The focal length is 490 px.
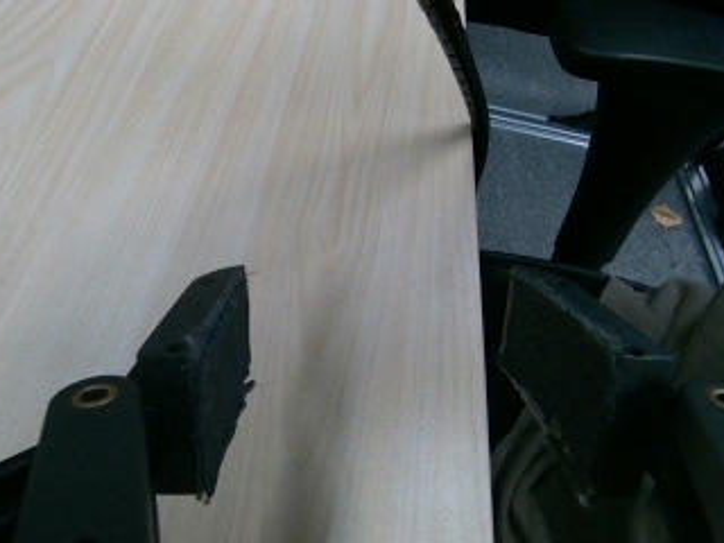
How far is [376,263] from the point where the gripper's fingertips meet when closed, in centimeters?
10.8

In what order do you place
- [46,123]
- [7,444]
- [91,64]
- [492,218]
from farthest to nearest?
[492,218] → [91,64] → [46,123] → [7,444]

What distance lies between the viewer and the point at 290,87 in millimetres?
281

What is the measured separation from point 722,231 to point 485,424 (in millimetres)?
1507

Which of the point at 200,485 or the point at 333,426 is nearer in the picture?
the point at 200,485

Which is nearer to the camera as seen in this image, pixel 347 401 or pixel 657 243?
pixel 347 401

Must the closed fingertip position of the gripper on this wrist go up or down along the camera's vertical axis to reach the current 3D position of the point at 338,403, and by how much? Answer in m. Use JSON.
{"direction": "down", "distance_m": 0.042}

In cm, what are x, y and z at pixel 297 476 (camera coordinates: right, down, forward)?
(-2.2, 7.0, 16.6)

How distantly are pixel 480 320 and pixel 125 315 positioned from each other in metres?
0.146

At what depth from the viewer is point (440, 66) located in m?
0.317

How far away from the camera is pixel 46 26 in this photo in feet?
0.899

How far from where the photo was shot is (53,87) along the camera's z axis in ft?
0.812

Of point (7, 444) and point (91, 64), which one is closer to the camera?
point (7, 444)

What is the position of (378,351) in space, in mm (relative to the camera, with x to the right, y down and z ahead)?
(6, 32, 197)

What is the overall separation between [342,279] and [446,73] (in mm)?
175

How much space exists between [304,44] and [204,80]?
0.237 ft

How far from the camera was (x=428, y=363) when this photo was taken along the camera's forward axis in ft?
0.652

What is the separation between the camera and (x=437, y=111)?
29.1 cm

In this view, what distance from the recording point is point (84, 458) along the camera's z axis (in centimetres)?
5.5

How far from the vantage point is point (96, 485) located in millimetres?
52

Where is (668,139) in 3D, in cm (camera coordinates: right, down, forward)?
(24.5, -10.6, 40.6)

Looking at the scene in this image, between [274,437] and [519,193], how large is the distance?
1.218 metres

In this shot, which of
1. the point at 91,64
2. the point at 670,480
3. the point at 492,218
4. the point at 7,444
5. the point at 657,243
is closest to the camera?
the point at 670,480

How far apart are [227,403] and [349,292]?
0.411 ft

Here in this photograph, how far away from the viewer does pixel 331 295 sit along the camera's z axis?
0.208 metres

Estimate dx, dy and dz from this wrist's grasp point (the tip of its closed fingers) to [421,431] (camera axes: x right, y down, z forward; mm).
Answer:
(19, 51, 69)

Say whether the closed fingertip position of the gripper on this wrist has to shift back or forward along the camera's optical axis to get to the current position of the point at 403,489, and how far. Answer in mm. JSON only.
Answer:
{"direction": "forward", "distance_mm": 56}
